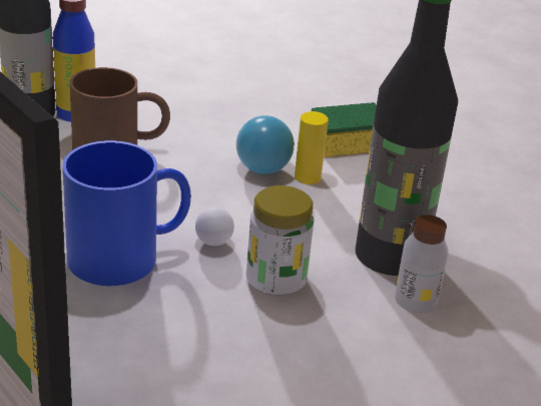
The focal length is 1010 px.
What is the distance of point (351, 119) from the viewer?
121.1 cm

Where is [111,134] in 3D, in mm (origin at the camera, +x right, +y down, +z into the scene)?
(-176, -76, 1137)

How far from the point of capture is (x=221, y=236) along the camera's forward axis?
1.024m

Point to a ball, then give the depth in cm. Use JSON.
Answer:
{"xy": [214, 227], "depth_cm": 102.0}

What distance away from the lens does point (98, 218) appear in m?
0.936

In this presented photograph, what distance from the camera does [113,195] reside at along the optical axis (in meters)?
0.923

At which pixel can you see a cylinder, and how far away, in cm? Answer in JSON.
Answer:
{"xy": [311, 147], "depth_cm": 112.9}

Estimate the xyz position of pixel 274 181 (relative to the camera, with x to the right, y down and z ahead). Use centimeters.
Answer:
(0.4, -2.4, 115.6)

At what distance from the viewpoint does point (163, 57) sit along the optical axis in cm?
139.9

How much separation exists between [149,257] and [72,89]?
24.2 centimetres

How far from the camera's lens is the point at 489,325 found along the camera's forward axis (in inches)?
38.19

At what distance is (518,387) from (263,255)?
0.262 metres

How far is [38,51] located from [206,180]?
0.810 ft

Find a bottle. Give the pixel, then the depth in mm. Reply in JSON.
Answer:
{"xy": [423, 266], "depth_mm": 947}

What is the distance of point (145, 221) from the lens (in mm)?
960

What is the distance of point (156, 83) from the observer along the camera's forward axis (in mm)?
1334
